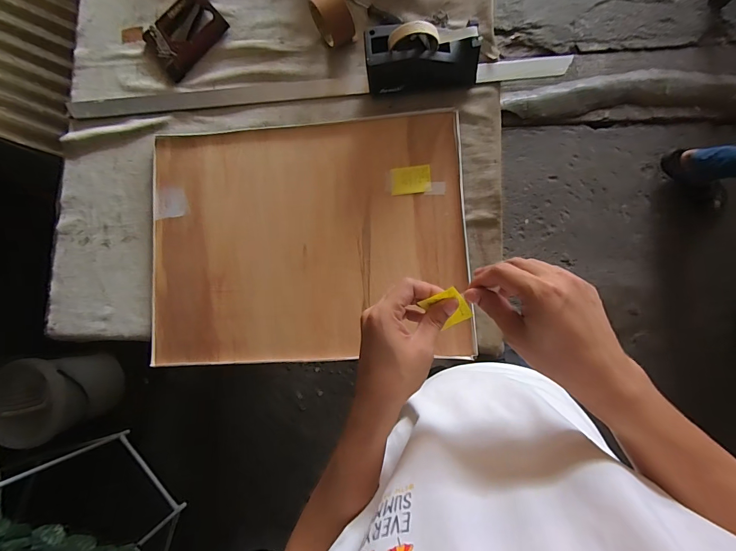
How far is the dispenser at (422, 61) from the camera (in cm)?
64.6
